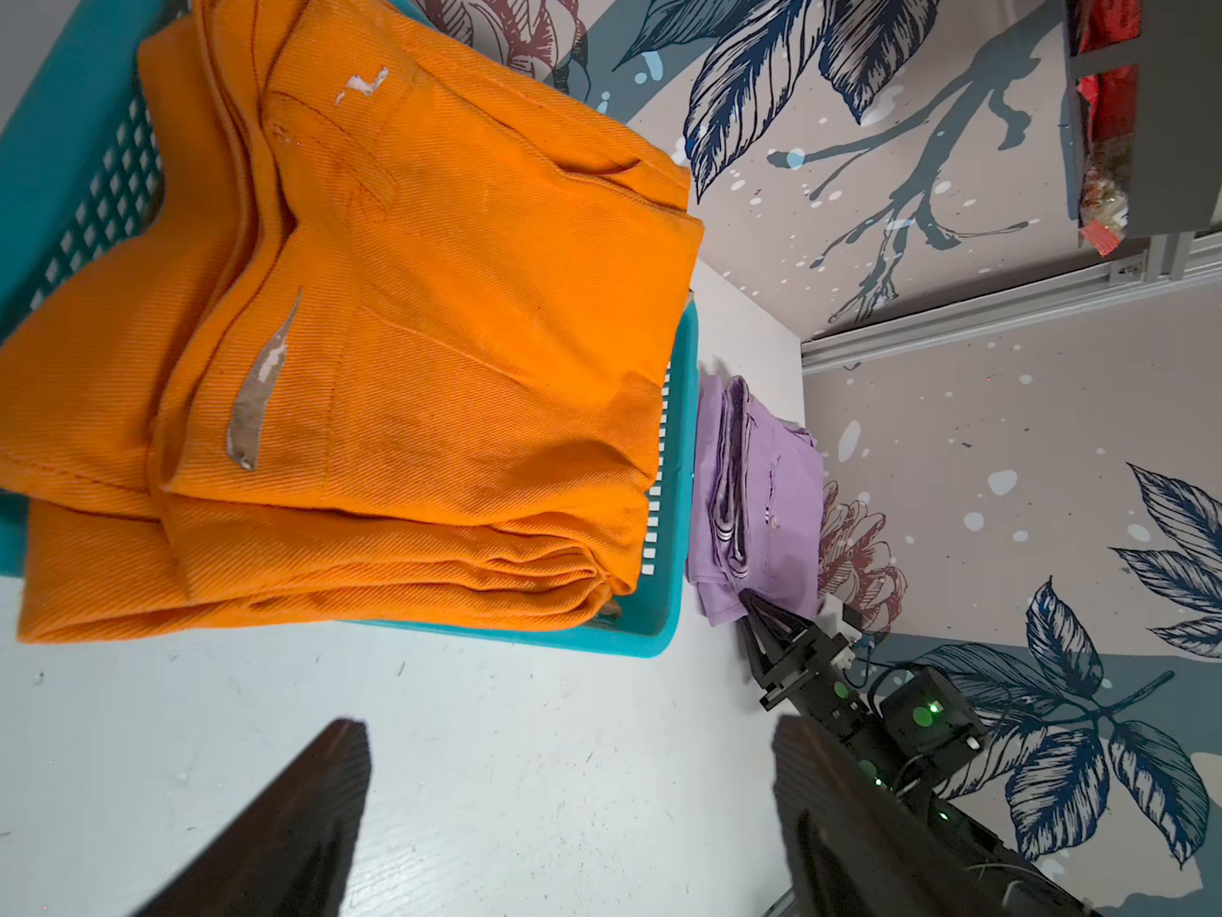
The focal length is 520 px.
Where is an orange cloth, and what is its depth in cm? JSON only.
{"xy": [327, 408], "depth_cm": 19.3}
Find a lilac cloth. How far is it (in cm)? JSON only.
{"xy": [760, 470], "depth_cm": 65.6}
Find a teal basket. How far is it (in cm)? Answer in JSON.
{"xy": [64, 189], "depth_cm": 15.7}
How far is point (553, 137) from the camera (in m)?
0.27
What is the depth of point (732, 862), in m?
0.54
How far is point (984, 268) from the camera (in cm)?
72.7
